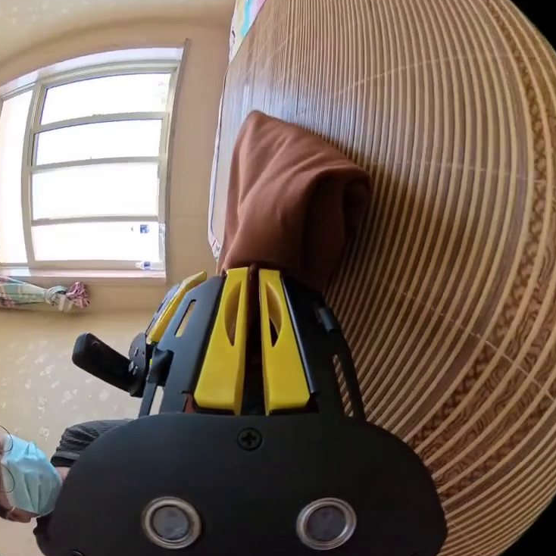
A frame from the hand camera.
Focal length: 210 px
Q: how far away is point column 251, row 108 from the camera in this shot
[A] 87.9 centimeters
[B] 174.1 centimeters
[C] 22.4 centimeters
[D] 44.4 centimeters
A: D
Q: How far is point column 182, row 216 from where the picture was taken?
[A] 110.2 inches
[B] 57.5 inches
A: B
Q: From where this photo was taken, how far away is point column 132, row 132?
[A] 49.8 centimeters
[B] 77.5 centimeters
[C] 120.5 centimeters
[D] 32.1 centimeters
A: C
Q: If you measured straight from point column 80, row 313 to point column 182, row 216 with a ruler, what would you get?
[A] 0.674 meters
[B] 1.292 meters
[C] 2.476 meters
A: B
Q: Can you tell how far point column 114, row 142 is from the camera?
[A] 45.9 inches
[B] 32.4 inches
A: A
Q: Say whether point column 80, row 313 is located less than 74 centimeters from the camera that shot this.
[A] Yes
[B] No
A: B
